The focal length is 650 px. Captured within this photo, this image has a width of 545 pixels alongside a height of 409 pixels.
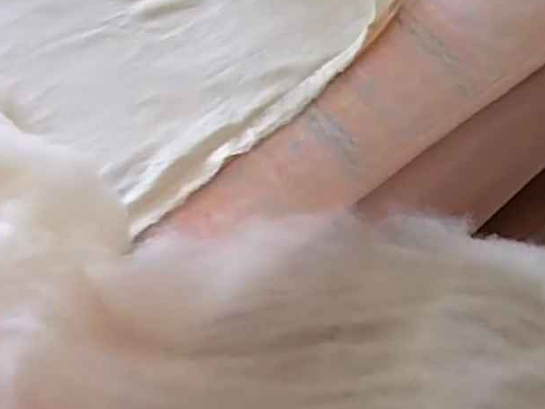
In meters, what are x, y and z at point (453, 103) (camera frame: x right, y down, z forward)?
(0.126, -0.068, 0.447)

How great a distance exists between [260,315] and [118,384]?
0.305 ft

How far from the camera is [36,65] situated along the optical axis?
48.6 centimetres

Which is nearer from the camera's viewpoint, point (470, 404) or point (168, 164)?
point (470, 404)

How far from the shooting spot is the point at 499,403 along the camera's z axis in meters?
0.38

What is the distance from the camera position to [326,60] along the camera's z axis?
1.471 ft

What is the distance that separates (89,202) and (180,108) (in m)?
0.10

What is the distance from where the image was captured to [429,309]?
40.9 centimetres

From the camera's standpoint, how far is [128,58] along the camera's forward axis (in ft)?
1.58

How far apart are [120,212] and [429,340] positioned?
0.20 meters

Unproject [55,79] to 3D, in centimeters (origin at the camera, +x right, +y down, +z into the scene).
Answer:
(-14.4, -8.1, 47.8)

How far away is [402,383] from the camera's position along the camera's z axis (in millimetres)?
388

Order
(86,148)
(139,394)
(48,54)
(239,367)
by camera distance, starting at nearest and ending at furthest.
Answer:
(139,394)
(239,367)
(86,148)
(48,54)

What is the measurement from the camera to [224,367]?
15.38 inches

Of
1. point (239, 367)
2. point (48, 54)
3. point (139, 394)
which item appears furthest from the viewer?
point (48, 54)

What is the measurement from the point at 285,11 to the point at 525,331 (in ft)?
0.90

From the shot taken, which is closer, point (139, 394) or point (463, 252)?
point (139, 394)

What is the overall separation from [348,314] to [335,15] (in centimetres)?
20.4

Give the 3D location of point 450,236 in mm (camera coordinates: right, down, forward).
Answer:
(113, 21, 402)

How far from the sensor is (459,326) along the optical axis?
397 mm

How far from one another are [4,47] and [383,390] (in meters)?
0.35

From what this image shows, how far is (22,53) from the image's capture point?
0.49 metres

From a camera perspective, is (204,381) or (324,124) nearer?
(204,381)
